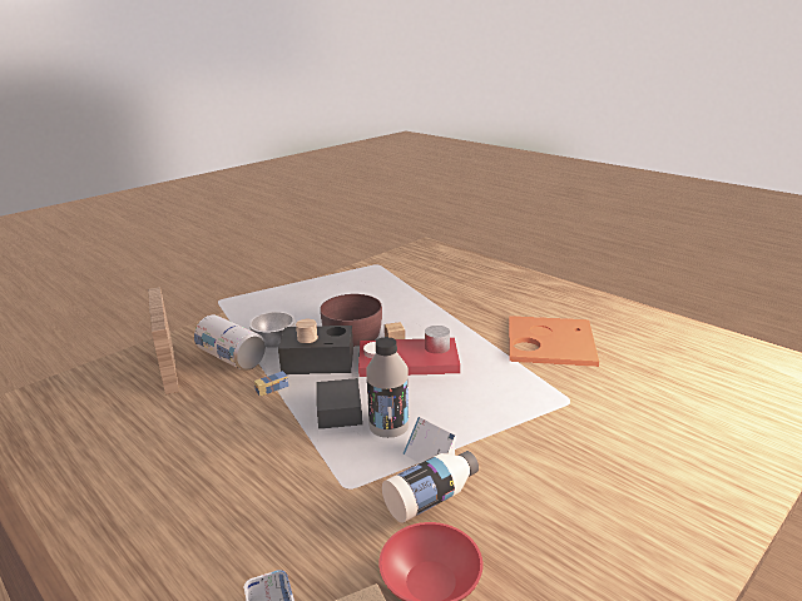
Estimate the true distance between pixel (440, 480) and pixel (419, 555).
3.6 inches

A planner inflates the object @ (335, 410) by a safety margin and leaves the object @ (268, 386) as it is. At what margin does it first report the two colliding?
2.5 inches

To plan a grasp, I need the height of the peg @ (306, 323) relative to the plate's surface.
1.1 inches

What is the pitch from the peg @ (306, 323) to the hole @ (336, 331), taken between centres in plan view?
2.0 inches

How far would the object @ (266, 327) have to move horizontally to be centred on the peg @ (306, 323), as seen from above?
4.5 inches

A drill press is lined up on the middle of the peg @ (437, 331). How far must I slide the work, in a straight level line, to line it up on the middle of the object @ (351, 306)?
7.0 inches

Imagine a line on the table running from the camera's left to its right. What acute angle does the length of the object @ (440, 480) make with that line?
35 deg

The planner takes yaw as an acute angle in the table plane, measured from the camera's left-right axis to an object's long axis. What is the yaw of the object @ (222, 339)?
40 deg

